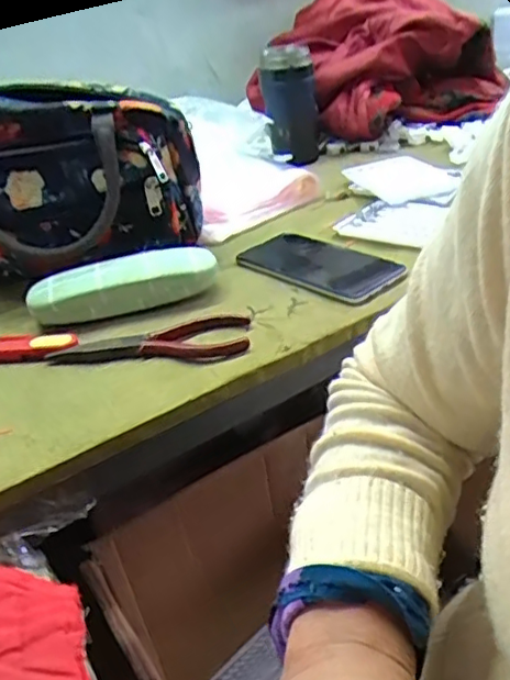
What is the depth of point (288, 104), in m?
0.854
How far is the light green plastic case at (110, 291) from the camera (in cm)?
55.6
